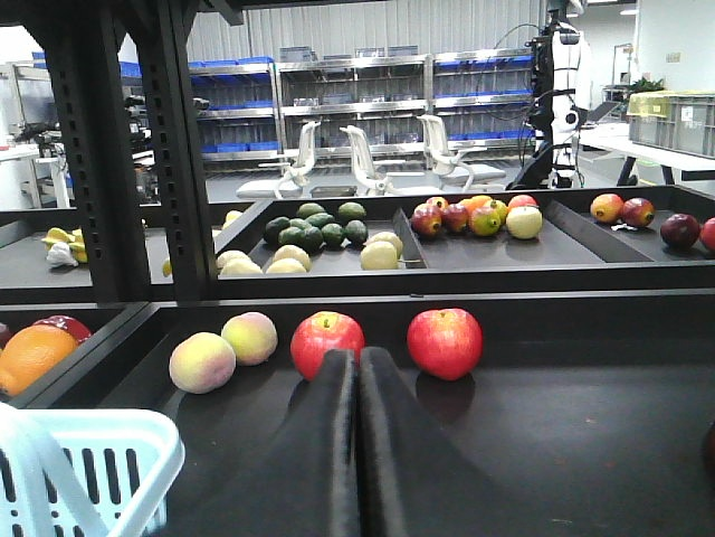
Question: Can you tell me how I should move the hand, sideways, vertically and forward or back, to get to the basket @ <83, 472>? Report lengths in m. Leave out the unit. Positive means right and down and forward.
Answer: [-0.195, 0.227, 0.224]

